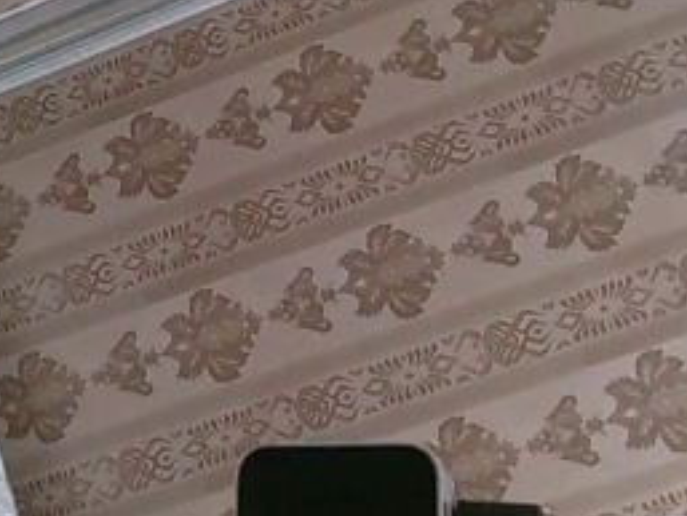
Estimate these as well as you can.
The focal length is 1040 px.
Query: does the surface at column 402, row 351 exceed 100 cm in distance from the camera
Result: no
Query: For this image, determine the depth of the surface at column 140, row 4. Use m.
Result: 0.763 m
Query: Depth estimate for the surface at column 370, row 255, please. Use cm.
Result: 74.3 cm
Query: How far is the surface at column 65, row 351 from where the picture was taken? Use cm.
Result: 74.3 cm
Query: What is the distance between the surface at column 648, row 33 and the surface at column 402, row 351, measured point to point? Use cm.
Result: 27.7 cm
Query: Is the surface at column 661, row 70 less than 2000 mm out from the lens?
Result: yes
